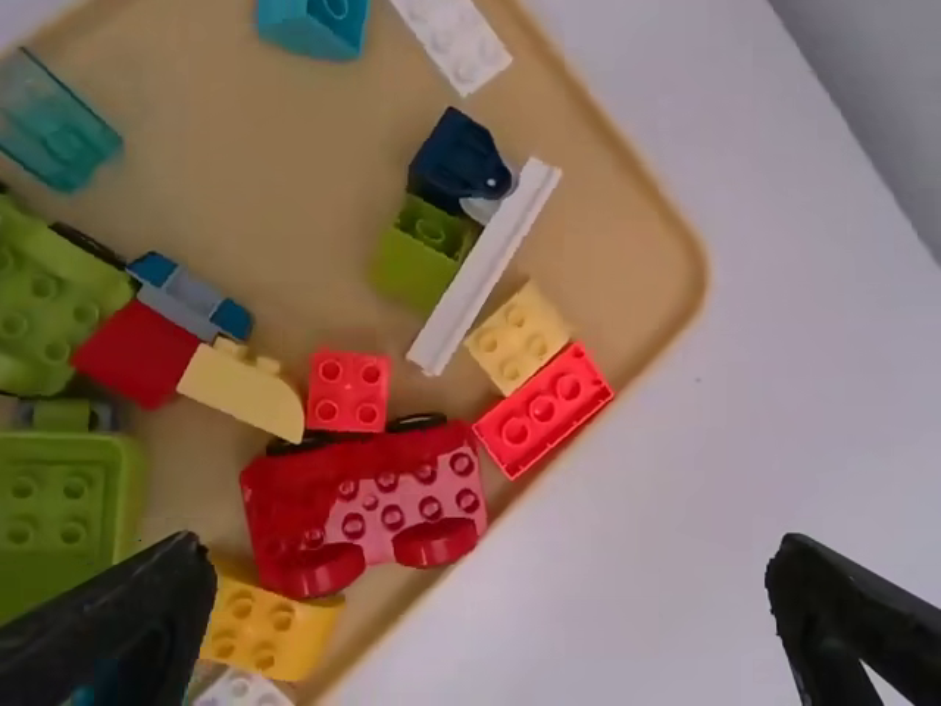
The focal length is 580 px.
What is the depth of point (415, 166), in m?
0.229
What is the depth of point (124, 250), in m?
0.231
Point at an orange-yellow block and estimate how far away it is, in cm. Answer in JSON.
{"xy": [266, 627], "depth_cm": 22.7}
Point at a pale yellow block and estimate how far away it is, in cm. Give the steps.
Location: (519, 337)
Edge pixels: (494, 311), (541, 365)
Apparent size = sqrt((541 - 494)^2 + (365 - 311)^2) = 72 px
Physical size ≈ 3.2 cm
Depth = focal length * physical size / apparent size = 580 * 3.2 / 72 = 25.8 cm
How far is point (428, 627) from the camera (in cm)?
26.3
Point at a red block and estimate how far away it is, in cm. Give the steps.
Location: (543, 409)
Edge pixels: (490, 455), (596, 366)
Apparent size = sqrt((596 - 490)^2 + (455 - 366)^2) = 138 px
Physical size ≈ 6.5 cm
Depth = focal length * physical size / apparent size = 580 * 6.5 / 138 = 27.3 cm
